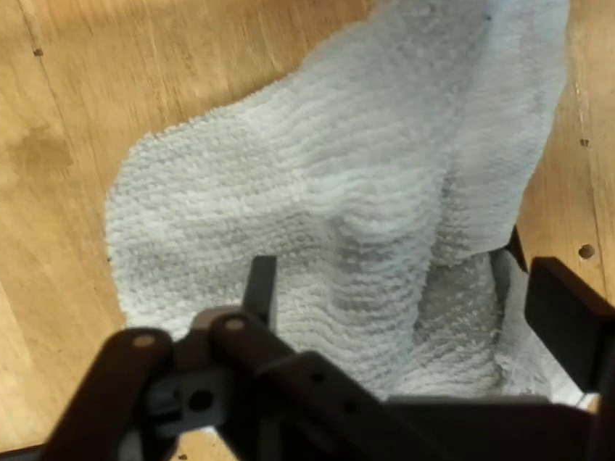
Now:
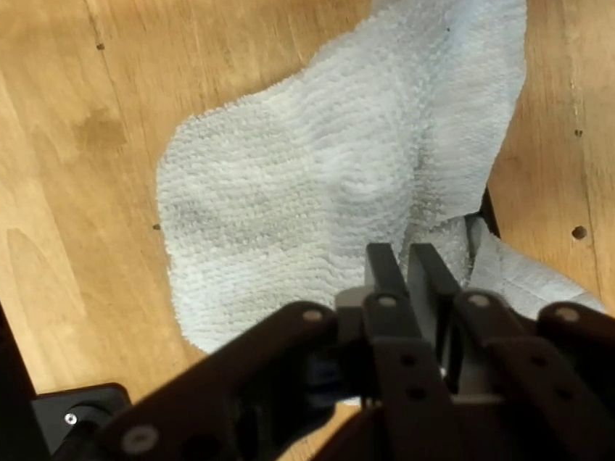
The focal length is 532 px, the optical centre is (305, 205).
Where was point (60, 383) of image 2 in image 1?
[3, 443]
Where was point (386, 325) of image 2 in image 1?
on the gripper
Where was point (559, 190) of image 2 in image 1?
[564, 205]
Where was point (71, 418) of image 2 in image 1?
out of view
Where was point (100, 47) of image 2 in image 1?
[38, 53]
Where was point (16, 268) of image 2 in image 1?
out of view
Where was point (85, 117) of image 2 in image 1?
[22, 136]
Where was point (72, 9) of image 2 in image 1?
[2, 8]
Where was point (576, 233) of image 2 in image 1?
[583, 252]
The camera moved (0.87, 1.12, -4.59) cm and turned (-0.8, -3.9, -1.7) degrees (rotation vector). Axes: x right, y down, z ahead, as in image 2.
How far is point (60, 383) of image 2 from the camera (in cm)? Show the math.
Same point in image 1: (3, 443)
Lens distortion: small
Corrected for the turn = (3, 443) rotated by (0.8, 3.9, 1.7) degrees = (44, 418)
Disparity in y = 418 - 383 = 35 px
Pixels from centre = 418 - 205 = 213 px
Depth = (focal length * move down - pixels from centre * move ahead) / disparity = (532 * 1.12 - 213 * (-4.59)) / 35 = (595.84 - (-977.67)) / 35 = 1573.51 / 35 = 45.0 cm
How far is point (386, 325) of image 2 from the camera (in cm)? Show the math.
Same point in image 1: it moves with the camera, so can't triangulate
Depth: about 11.6 cm
